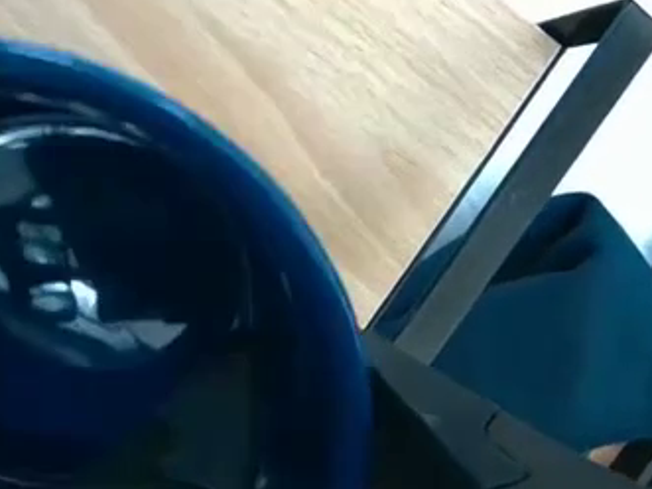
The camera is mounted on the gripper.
Of the two, the dark navy cloth at column 578, row 330 and the dark blue mug at column 6, row 290, the farther is the dark navy cloth.
The direct distance between the dark blue mug at column 6, row 290 and the dark navy cloth at column 578, row 330 works out to 10.0 inches.
As far as I can tell, the point at column 416, row 156 is 6.7 inches from the camera.
Of the two, the point at column 95, row 131 and the point at column 233, row 387, the farther is the point at column 95, row 131.
Of the pair the point at column 83, row 142 and the point at column 178, row 22, the one farther out is the point at column 178, row 22.
As the crow flies, the point at column 231, row 18 to the point at column 178, row 22 is 0.5 inches.
